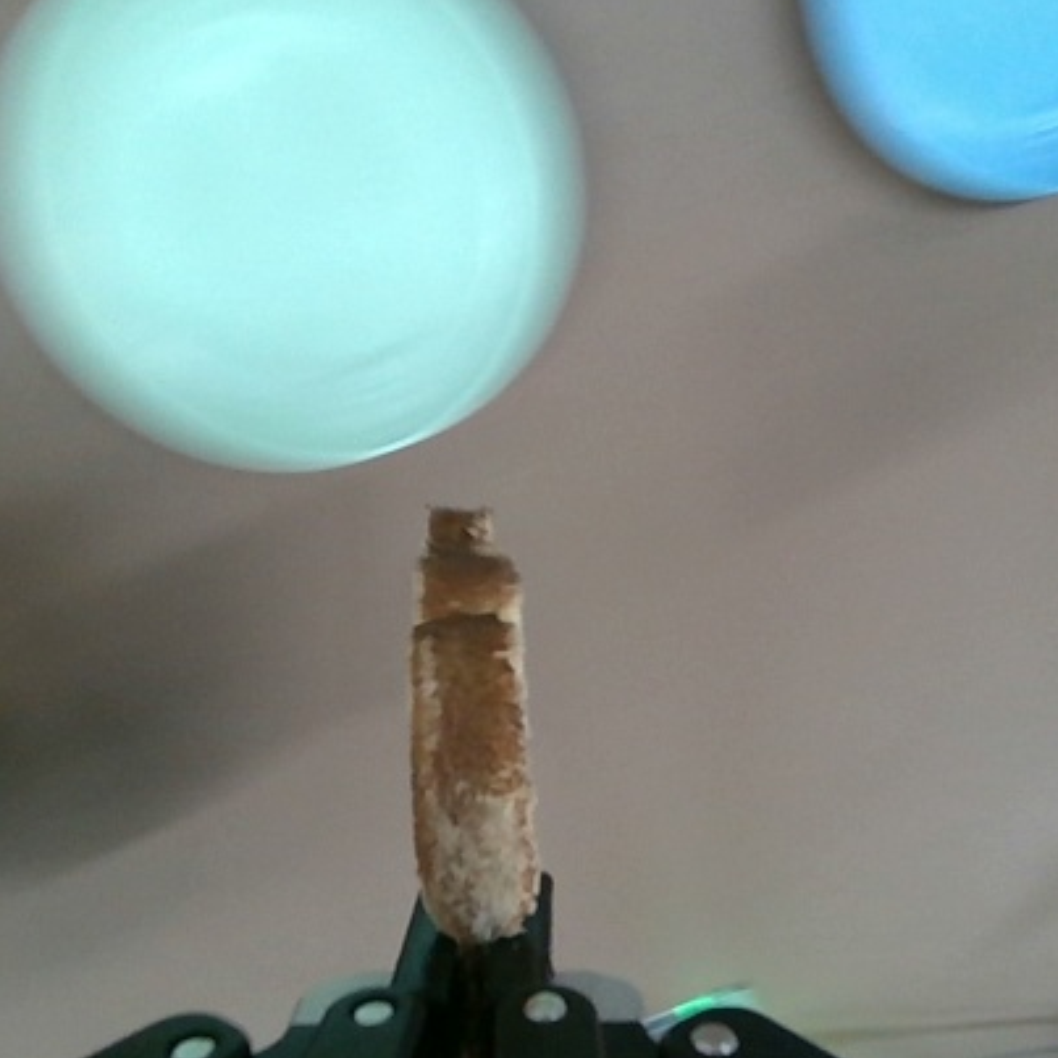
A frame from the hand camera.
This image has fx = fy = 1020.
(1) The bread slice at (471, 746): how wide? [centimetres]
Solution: 1.7
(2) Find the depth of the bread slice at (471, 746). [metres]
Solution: 0.148
